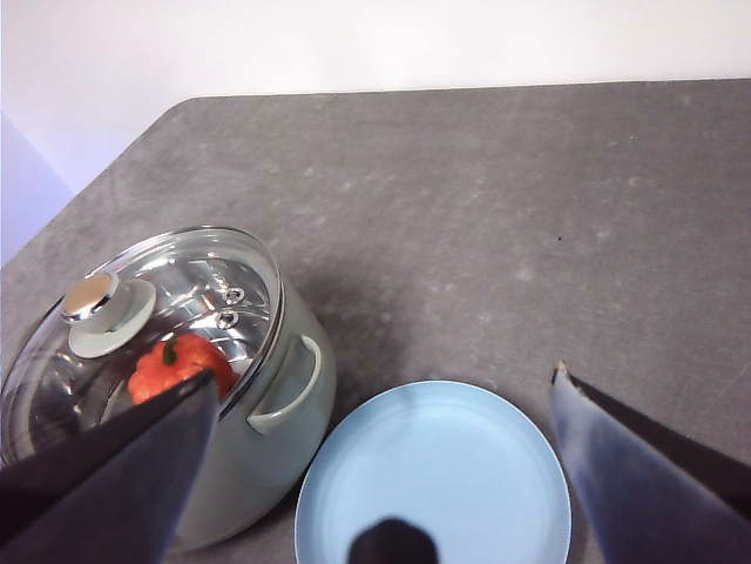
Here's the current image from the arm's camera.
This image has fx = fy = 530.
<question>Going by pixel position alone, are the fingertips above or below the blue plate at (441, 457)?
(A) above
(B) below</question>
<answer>A</answer>
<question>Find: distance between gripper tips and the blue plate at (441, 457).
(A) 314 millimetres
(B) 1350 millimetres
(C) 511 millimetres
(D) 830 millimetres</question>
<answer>A</answer>
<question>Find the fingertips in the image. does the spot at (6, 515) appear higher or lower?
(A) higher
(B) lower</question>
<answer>B</answer>
